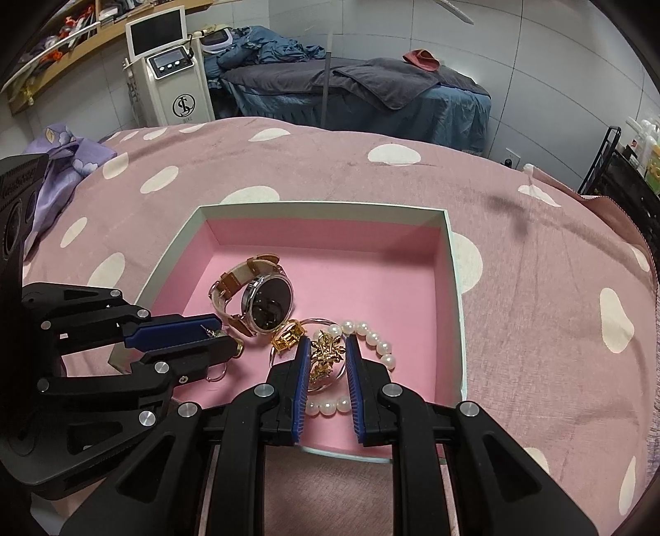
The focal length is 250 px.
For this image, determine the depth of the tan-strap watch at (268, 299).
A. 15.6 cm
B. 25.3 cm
A
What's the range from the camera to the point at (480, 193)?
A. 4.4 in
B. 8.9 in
B
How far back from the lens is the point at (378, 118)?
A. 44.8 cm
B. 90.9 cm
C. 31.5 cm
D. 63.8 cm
D
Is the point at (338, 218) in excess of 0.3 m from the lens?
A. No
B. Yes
A
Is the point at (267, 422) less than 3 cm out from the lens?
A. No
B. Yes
A
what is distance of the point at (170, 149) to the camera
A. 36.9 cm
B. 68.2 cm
A
